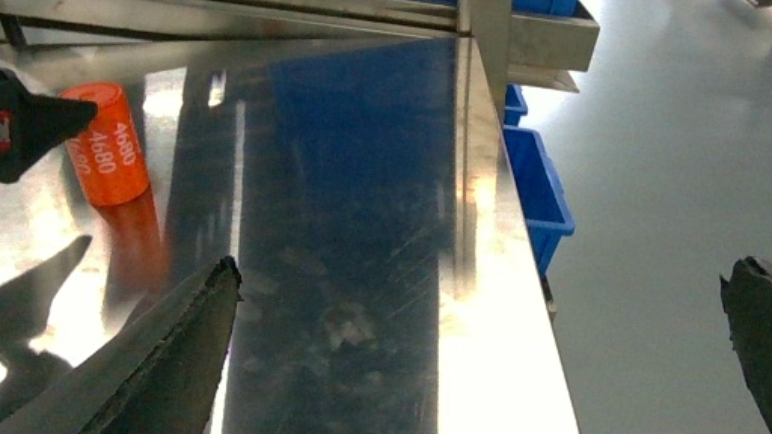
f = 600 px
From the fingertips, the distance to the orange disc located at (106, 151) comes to 413 millimeters.
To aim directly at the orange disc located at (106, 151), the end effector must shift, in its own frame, down.
